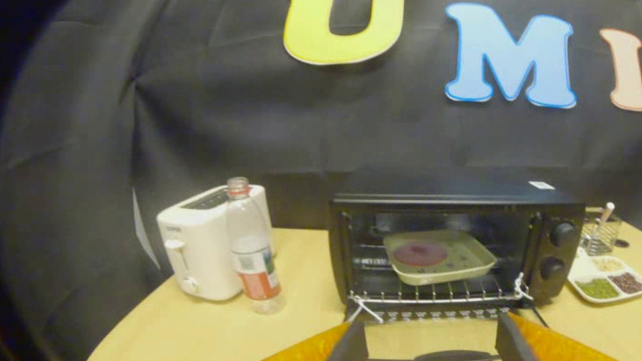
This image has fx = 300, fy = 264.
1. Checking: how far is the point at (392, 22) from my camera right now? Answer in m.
That's 0.611 m.
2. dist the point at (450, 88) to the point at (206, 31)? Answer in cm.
My estimate is 73.8 cm.
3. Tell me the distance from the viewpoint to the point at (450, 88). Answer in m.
Somewhere near 0.609 m.
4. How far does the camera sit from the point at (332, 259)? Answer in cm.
The point at (332, 259) sits about 40.4 cm away.
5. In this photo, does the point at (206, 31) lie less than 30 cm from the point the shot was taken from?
nope
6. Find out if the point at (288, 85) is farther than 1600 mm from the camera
nope
